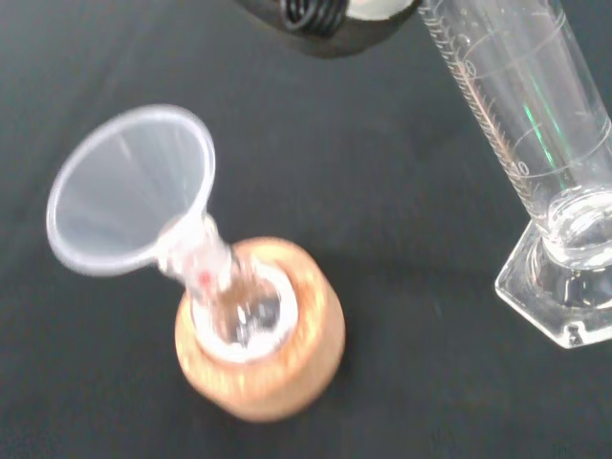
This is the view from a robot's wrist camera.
Prompt: How far is the point at (x=513, y=315) from where the picture was taken? Tell me briefly.
Response: It's about 267 millimeters away.

Prompt: More than 200 millimeters between the camera and the point at (x=8, y=267)?
Response: yep

Prompt: As seen in the photo, which lies farther from the camera: the point at (x=128, y=339) or the point at (x=427, y=293)? Tell me briefly.
Response: The more distant is the point at (x=128, y=339).

